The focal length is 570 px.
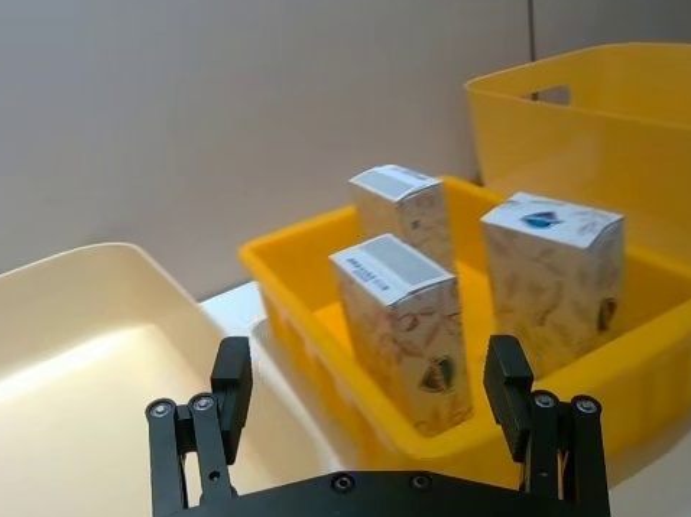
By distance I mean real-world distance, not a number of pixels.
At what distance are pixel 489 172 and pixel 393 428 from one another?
14.54 inches

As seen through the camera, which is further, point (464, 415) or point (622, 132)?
point (622, 132)

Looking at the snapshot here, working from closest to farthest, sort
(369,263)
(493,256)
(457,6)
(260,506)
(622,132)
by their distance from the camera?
(260,506)
(369,263)
(493,256)
(622,132)
(457,6)

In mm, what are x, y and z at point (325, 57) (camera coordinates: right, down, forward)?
(-16, -171, 479)

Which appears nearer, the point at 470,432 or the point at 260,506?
the point at 260,506

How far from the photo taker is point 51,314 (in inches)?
16.69

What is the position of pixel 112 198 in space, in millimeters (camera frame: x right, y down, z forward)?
(-177, -46, 431)

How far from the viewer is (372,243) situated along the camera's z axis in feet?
0.955

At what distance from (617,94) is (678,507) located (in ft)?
1.519

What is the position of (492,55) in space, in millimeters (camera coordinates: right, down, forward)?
(148, -205, 568)

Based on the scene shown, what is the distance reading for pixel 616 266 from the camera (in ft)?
0.906

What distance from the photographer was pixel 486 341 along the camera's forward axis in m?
0.367

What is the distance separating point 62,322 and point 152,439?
32.1 cm

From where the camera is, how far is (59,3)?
0.373 m

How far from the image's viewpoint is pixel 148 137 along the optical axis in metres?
0.429

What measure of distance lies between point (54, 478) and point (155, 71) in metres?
0.280

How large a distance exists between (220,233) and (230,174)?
5.1cm

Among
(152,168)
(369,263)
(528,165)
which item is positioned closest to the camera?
(369,263)

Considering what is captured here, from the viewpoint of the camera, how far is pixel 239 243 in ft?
1.625

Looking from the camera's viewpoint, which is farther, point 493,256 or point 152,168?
point 152,168

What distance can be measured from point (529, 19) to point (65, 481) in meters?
0.570

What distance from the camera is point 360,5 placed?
18.87 inches

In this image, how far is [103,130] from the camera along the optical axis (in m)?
0.412
